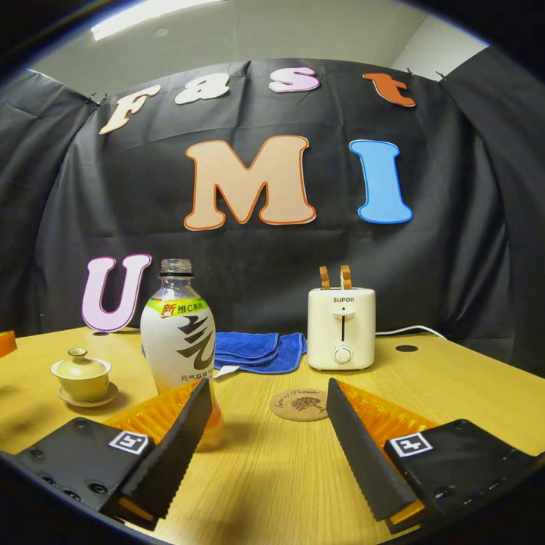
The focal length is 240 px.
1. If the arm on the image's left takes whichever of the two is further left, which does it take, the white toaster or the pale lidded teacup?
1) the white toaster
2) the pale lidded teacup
2
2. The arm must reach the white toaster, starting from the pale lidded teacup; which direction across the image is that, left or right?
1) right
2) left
1
